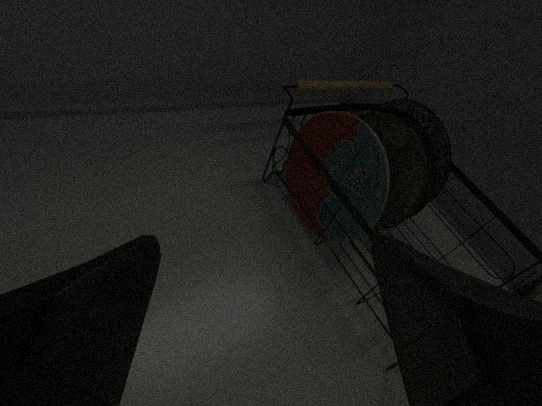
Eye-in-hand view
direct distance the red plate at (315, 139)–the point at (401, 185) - 16.7 centimeters
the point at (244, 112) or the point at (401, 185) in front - the point at (401, 185)
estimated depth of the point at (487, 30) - 73.4 centimeters
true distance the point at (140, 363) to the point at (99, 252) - 15.4 centimeters
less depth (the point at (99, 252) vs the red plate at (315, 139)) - the point at (99, 252)
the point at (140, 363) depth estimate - 40.9 centimeters
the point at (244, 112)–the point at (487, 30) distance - 53.6 centimeters
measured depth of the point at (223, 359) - 44.3 centimeters
